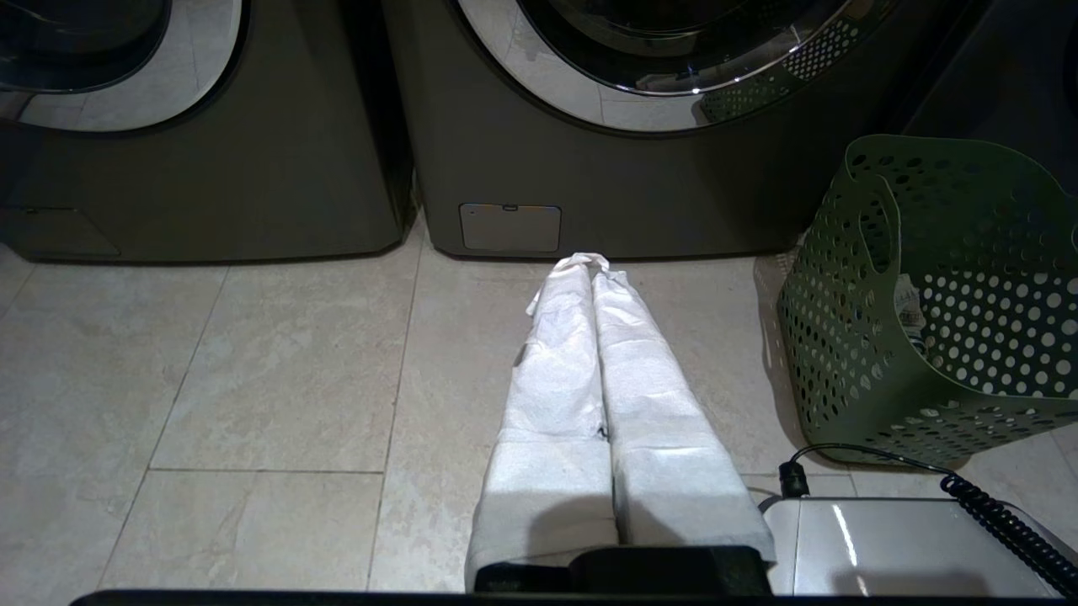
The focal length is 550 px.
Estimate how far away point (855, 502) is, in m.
0.502
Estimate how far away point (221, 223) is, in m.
0.850
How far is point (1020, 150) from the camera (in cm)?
75.4
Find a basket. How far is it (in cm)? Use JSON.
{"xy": [927, 304], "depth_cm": 84.6}
